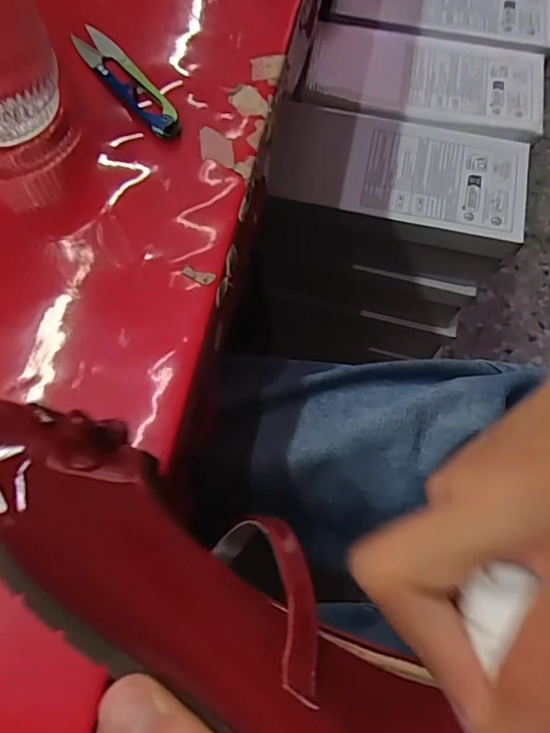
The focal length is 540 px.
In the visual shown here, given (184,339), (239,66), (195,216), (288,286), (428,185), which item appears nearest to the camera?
(184,339)

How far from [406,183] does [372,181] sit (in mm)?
33

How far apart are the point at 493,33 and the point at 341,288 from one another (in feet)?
1.033

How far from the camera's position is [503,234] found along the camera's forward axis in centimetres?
50.7

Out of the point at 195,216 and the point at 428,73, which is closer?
the point at 195,216

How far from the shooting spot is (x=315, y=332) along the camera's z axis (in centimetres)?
78.1

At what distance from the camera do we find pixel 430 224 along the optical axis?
513 millimetres

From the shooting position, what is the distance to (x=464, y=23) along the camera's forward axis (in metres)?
0.568

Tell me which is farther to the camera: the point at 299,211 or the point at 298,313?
the point at 298,313

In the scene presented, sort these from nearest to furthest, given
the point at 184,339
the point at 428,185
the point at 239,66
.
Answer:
the point at 184,339 → the point at 239,66 → the point at 428,185

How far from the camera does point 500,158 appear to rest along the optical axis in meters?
0.533

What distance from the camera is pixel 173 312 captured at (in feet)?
0.873

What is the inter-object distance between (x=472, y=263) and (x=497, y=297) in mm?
531

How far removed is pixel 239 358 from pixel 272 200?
0.197 m

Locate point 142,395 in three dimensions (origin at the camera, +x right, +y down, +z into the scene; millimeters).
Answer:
(-62, 13, 252)

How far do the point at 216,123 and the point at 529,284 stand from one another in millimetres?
908

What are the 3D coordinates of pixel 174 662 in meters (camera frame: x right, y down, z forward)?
(-0.029, 0.086, 0.155)

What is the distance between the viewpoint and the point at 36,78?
11.58 inches

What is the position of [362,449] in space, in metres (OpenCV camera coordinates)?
(0.056, 0.053, 0.340)

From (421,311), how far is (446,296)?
62 millimetres

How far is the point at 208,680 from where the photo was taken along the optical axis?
0.154m

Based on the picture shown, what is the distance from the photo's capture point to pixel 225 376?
1.215 feet

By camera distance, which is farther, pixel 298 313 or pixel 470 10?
pixel 298 313
